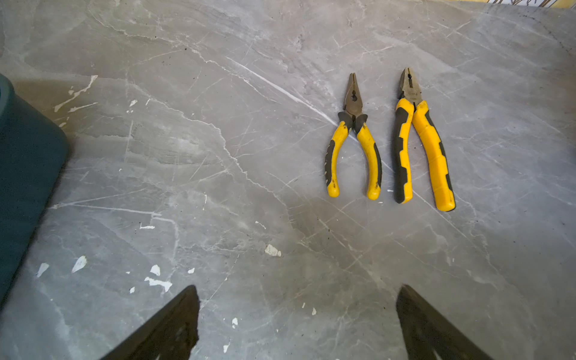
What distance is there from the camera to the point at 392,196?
0.700 feet

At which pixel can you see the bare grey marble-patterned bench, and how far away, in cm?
[186, 156], 22.1 cm

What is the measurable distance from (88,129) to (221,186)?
0.170 metres

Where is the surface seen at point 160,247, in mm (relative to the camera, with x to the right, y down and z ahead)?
(-122, 57, 185)

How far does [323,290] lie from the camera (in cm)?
17.8

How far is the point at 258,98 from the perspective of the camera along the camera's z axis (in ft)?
0.846

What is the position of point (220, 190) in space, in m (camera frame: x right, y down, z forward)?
(-0.076, 0.009, 0.209)

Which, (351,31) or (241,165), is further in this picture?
(351,31)

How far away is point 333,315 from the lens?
0.170 meters

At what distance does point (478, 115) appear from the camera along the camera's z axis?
25.7 cm

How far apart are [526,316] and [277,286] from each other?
8.60 inches

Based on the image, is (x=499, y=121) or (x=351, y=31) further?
(x=351, y=31)

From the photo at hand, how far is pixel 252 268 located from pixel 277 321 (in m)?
0.045

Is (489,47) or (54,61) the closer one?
(54,61)

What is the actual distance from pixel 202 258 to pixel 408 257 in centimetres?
19.0

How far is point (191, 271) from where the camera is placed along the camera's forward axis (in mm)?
178

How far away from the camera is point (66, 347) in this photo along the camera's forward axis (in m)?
0.155

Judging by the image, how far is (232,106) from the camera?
25.1 centimetres
